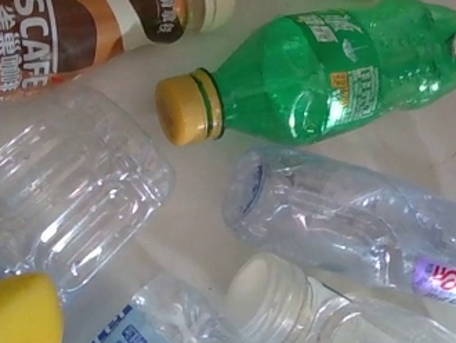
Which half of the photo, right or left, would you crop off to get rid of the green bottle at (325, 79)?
Right.
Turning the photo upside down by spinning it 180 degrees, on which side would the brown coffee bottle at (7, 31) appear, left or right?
Right.
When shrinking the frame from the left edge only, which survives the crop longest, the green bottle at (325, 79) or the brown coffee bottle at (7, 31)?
The green bottle.
